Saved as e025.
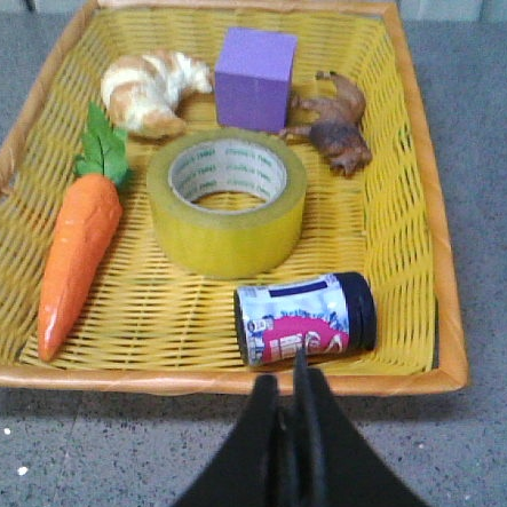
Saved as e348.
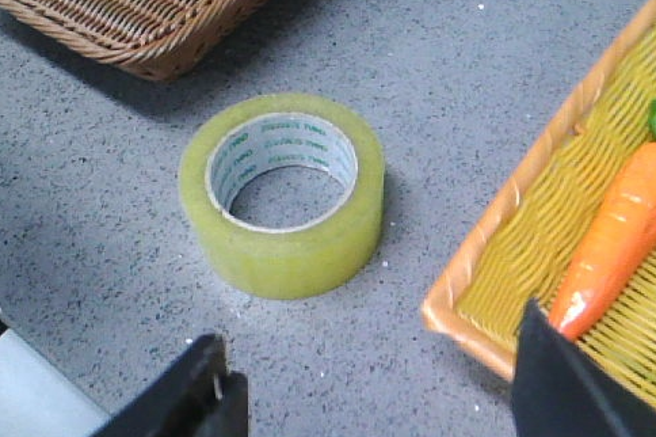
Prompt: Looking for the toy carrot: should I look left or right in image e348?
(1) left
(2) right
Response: 2

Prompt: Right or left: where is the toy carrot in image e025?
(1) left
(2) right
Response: 1

